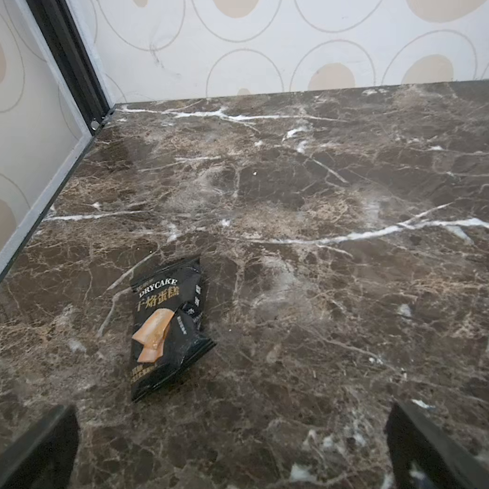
Q: In order to align with the small black wrapper at (168, 344), should the arm translate left or right? Answer in JSON.
A: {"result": "left"}
Q: Give me the depth of the small black wrapper at (168, 344). Report lengths in meters. A rough figure will do. Answer in JSON.
A: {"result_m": 0.17}
